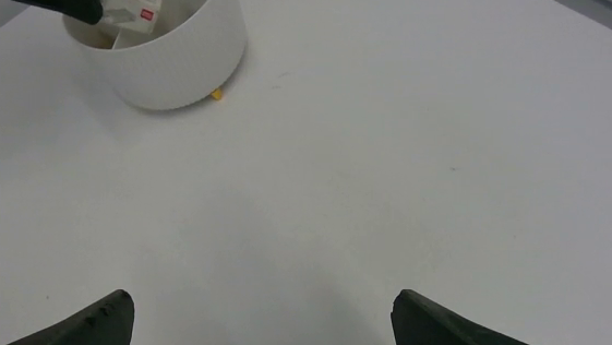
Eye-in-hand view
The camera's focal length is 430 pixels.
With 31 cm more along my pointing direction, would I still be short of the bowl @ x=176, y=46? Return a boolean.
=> false
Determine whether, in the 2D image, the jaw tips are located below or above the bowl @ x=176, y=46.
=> below
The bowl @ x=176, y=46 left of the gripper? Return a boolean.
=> true
